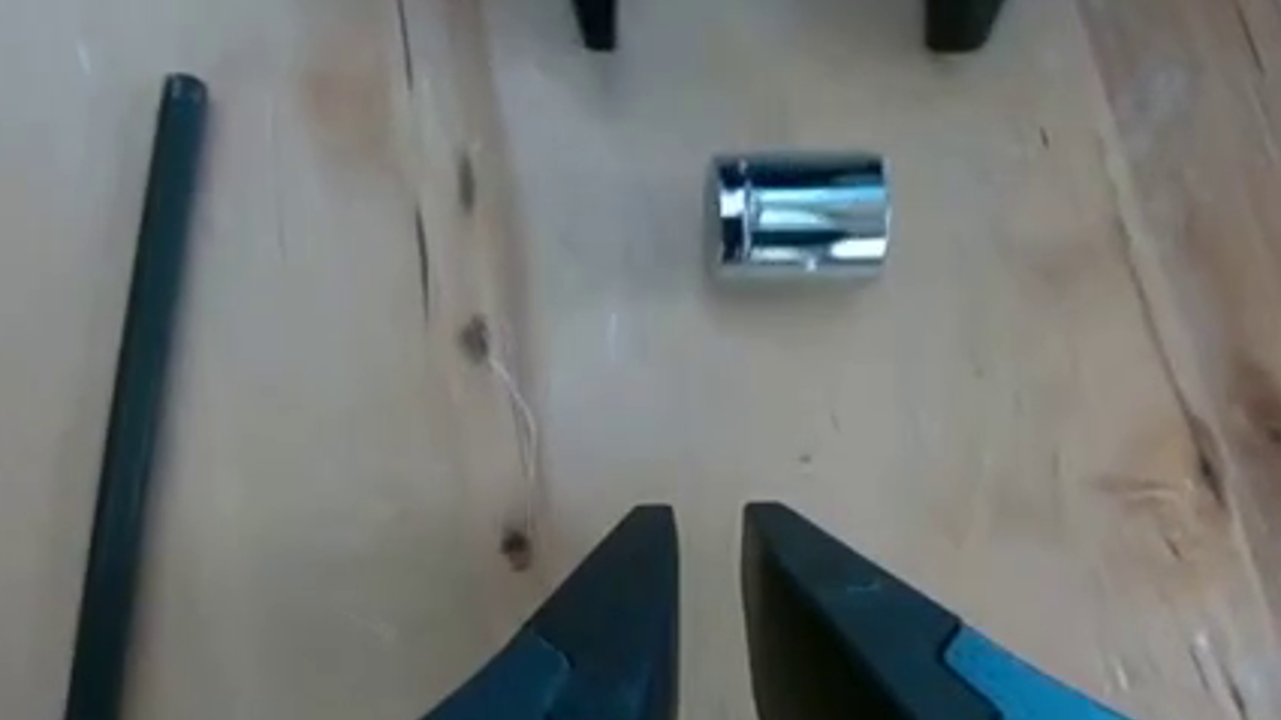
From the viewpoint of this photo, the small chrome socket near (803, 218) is 12.2 centimetres away.
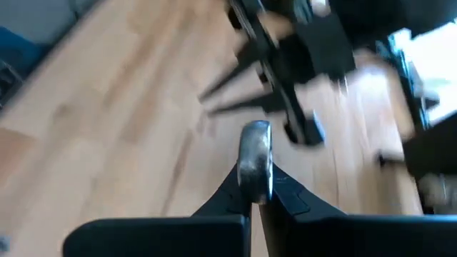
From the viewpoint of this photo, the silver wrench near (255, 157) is 6.9 centimetres away.
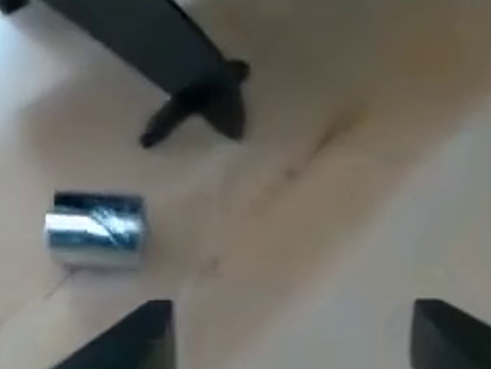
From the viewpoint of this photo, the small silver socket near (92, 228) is 14.8 centimetres away.
